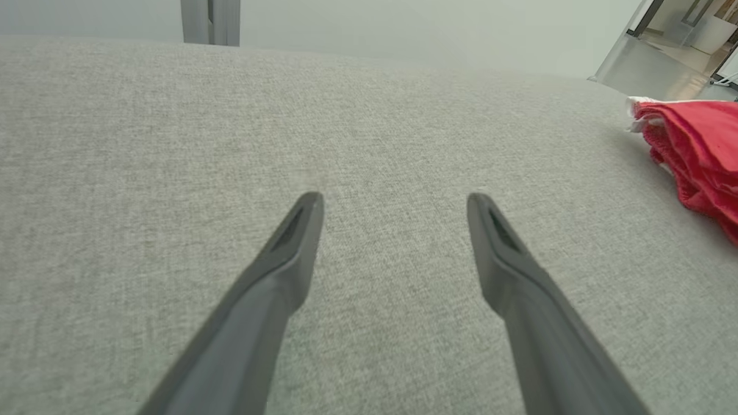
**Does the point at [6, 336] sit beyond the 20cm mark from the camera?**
no

